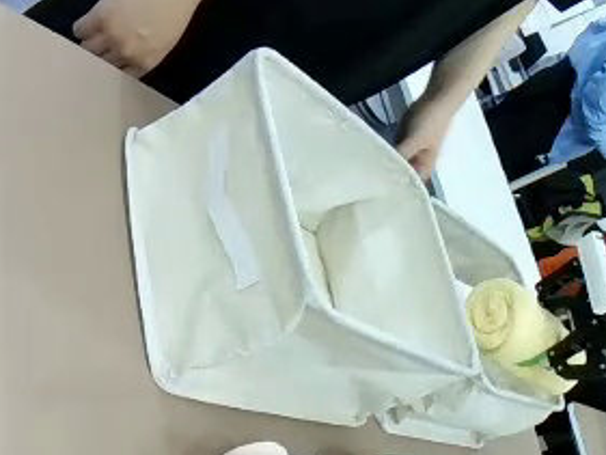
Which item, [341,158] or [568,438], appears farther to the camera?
[568,438]

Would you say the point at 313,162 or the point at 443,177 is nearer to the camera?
the point at 313,162

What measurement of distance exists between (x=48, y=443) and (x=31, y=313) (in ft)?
0.257

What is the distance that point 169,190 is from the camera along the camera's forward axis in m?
0.561

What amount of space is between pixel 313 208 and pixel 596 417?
1813mm

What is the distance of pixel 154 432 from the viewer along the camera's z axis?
48.3cm

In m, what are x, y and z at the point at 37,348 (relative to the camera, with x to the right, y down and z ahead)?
(-0.155, 0.066, 0.435)

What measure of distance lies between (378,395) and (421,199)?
0.200m

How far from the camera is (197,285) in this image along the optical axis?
524mm

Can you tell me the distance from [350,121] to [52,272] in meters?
0.290

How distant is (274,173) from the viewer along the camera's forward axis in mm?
498

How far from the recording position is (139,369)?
49.8 cm

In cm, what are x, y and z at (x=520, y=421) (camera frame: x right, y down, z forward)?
(26.2, 23.0, 89.3)

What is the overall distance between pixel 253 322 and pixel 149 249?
105 mm

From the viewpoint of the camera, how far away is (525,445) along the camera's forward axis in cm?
110.4

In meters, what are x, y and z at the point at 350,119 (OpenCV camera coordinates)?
(0.039, -0.091, 0.655)

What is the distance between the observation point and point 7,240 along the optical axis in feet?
1.482

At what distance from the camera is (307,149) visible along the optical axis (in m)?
0.663

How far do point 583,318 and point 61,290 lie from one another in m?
0.531

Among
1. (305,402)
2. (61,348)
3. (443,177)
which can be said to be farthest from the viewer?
(443,177)

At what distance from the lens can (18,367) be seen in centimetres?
41.6

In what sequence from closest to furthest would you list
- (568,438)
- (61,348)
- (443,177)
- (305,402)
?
(61,348)
(305,402)
(443,177)
(568,438)
